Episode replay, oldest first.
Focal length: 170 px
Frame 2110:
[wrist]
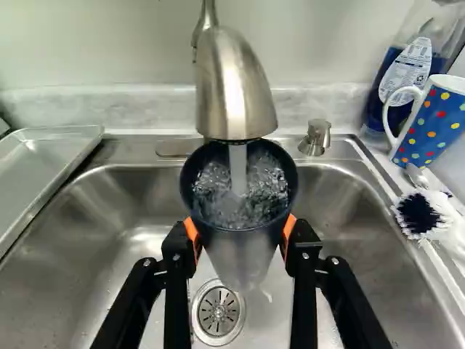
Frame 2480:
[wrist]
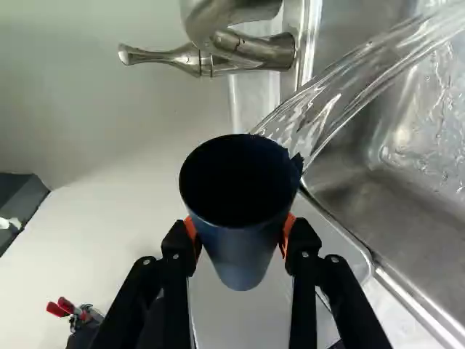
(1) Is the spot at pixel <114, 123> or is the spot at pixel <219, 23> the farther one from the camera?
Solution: The farther one is the spot at pixel <114, 123>.
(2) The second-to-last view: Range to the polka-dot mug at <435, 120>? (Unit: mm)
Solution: Close to 249 mm.
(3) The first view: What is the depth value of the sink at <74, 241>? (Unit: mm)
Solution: Around 314 mm.
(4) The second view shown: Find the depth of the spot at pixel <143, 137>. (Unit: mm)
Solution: Roughly 385 mm from the viewpoint.
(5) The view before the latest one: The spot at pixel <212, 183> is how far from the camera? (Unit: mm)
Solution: I'd say 118 mm.
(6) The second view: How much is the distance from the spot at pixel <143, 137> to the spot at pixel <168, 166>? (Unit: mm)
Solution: Somewhere around 88 mm.
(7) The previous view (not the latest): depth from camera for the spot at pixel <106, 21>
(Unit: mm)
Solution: Around 296 mm.
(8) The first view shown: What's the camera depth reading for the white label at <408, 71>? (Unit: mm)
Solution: 279 mm or so.
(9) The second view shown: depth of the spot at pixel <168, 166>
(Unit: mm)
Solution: Estimated at 441 mm.
